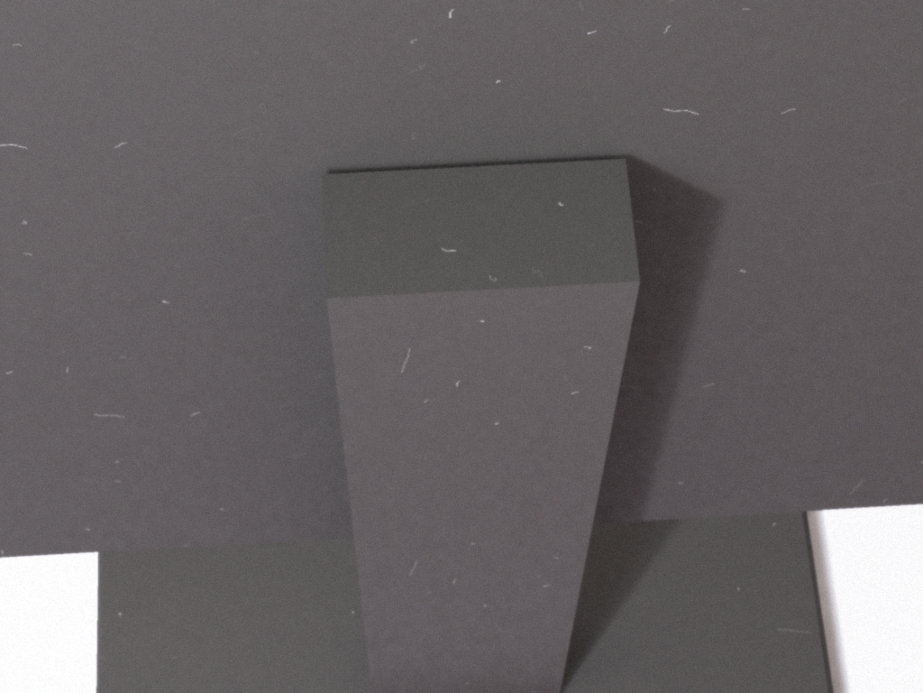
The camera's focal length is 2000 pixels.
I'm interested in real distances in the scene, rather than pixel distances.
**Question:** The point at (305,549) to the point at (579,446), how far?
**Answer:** 21.3 cm

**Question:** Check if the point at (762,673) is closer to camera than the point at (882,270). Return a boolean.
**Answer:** false

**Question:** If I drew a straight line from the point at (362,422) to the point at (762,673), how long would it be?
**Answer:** 24.2 cm

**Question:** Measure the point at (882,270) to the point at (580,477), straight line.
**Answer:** 7.9 cm

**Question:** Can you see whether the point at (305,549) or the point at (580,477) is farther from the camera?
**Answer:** the point at (305,549)

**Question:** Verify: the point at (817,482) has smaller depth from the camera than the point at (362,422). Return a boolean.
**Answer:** false

